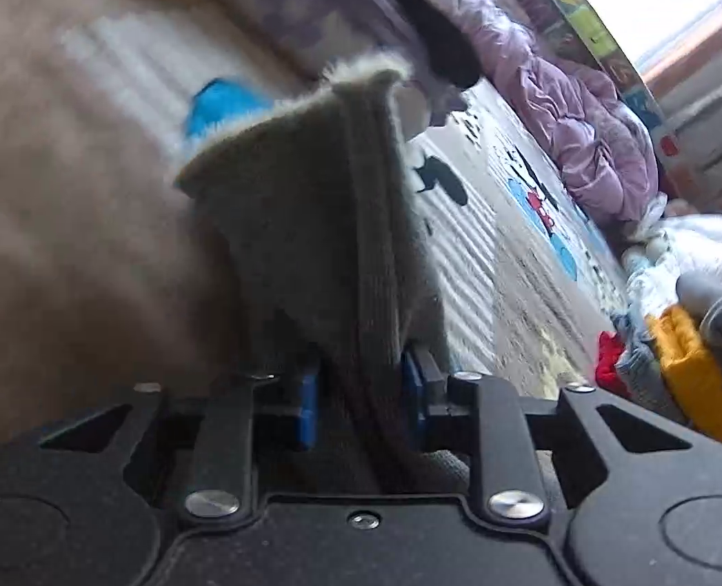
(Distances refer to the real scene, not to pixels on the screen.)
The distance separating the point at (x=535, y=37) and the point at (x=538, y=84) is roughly 18 centimeters.
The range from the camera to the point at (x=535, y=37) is 134 centimeters.
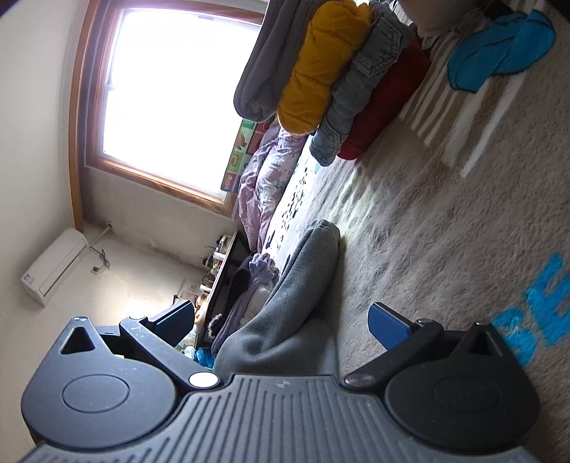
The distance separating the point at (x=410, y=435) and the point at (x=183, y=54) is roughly 212 centimeters.
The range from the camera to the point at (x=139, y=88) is 162 centimeters.
